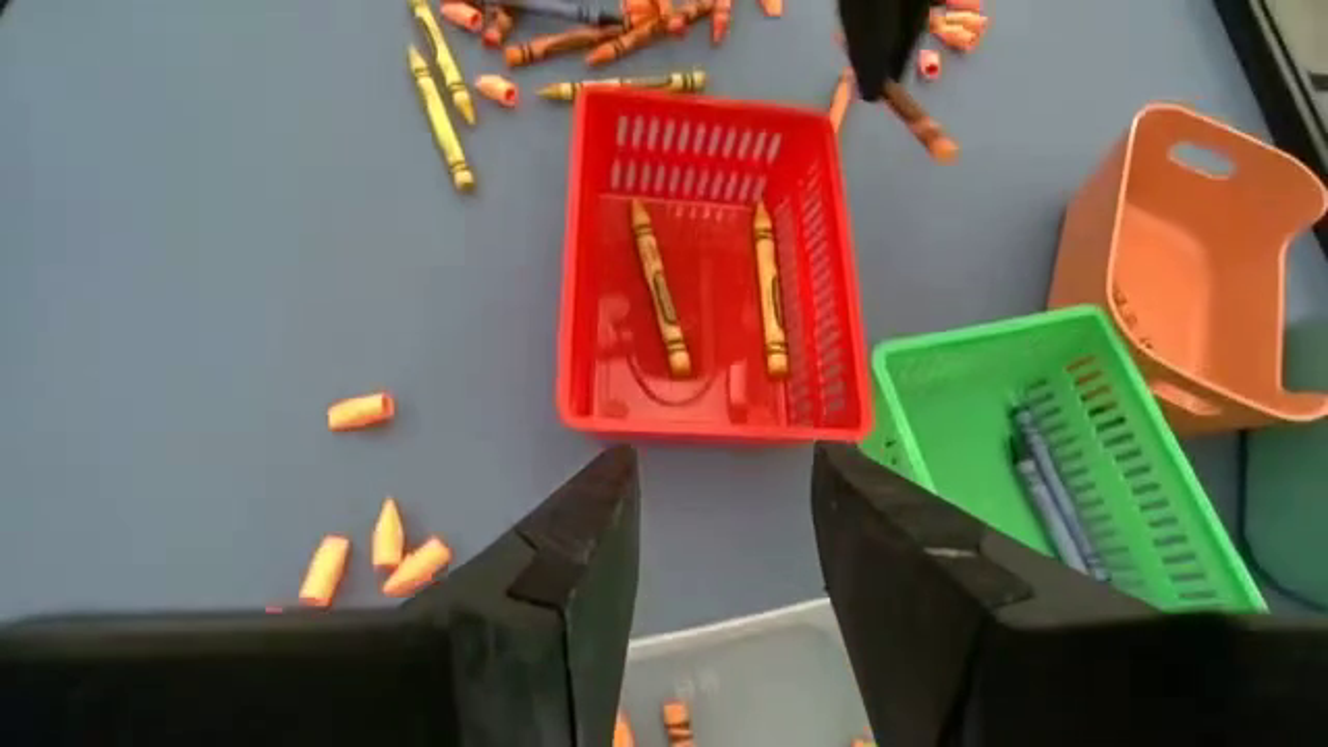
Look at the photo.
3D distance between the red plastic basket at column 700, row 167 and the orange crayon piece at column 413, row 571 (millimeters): 215
